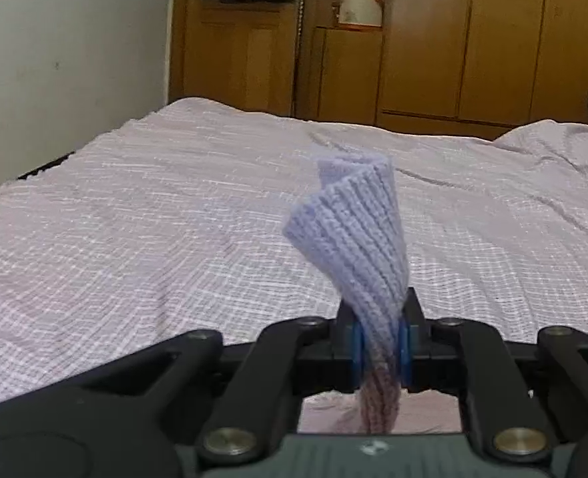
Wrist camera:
**Question:** Between the surface at x=147, y=171 and the surface at x=155, y=283, how far is it?
**Answer:** That's roughly 39.2 centimeters.

**Question:** distance from camera to the surface at x=217, y=90?
**Answer:** It's roughly 335.8 centimeters from the lens.

**Question:** In the actual world, the surface at x=93, y=25 is how far from the surface at x=160, y=122?
**Answer:** They're about 170.5 centimeters apart.

**Question:** Is the surface at x=279, y=259 nearer than 100 centimeters to the camera or not? Return a boolean.
**Answer:** True

**Question:** Work out how far the surface at x=160, y=122 is from the camera's viewpoint.
**Answer:** It's 118.0 centimeters away.

**Question:** Is the surface at x=422, y=263 more than 40 centimeters from where the picture was taken? Return a boolean.
**Answer:** True

**Question:** what is distance between the surface at x=422, y=263 and the surface at x=217, y=90
**Answer:** That's roughly 303.4 centimeters.

**Question:** in the picture how much farther away the surface at x=93, y=25 is than the surface at x=155, y=283
**Answer:** Roughly 190.0 centimeters farther from the camera.

